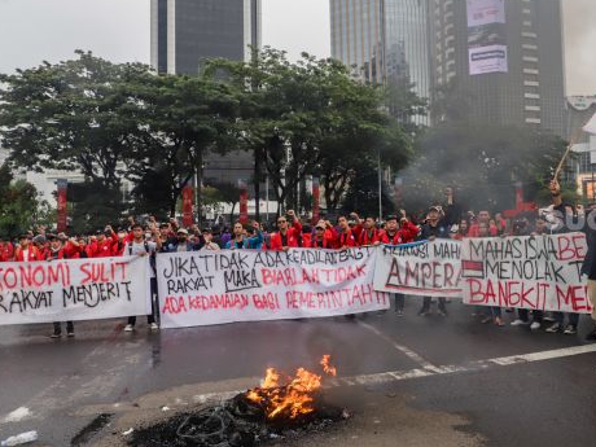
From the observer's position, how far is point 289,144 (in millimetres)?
28278

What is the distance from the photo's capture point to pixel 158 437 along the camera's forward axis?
165 inches

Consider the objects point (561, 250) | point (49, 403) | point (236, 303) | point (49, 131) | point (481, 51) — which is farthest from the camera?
point (481, 51)

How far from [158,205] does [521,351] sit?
26.2 metres

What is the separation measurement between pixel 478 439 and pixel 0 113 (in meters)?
27.7

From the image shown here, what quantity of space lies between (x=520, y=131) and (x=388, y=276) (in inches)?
1600

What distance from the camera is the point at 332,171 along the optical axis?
32.6 meters

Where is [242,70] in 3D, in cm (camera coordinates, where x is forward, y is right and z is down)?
(2701, -266, -746)

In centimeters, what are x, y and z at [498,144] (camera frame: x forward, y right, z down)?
(4379, 1626, -642)

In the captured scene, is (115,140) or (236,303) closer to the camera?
(236,303)

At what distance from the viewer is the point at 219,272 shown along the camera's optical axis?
907cm

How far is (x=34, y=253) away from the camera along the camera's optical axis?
9813mm

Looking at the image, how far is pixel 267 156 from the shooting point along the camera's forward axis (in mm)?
29952

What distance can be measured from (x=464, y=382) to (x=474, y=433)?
50.0 inches

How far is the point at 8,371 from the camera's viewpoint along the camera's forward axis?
664 centimetres

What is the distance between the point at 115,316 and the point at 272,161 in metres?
21.7

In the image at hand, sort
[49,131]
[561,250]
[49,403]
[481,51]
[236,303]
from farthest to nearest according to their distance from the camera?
[481,51] > [49,131] > [236,303] > [561,250] > [49,403]

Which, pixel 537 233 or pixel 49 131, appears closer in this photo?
pixel 537 233

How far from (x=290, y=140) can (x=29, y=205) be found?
88.7ft

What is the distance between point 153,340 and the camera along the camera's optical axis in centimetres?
805

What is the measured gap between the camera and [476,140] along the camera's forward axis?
43.2 metres

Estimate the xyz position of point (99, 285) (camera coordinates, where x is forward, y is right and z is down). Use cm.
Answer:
(905, -317, 99)

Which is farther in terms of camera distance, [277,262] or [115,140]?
[115,140]
